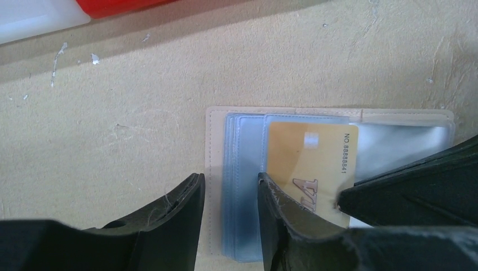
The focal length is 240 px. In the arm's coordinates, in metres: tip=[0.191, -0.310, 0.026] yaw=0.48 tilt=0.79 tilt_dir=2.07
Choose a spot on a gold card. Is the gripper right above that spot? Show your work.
Gold card: at (311, 148)
Going straight down, the gripper lands at: (231, 174)
Offset right in the image ≈ 0.050 m
Offset up in the image ≈ 0.019 m
Image right, in the arm's axes = (cos(yaw), sin(yaw)) = (cos(0.48), sin(0.48)) = (0.887, 0.462)
Image up, in the arm's axes = (-sin(yaw), cos(yaw)) = (-0.462, 0.887)
Move = offset right × image right + offset up × image up = 0.050 × (0.887, 0.462) + 0.019 × (-0.462, 0.887) = (0.036, 0.040) m
New position = tip + move = (0.191, -0.310) + (0.036, 0.040) = (0.227, -0.270) m
Distance to move = √(0.036² + 0.040²) = 0.054 m
Lined up (within 0.02 m)? 0.054 ≥ 0.02, so no
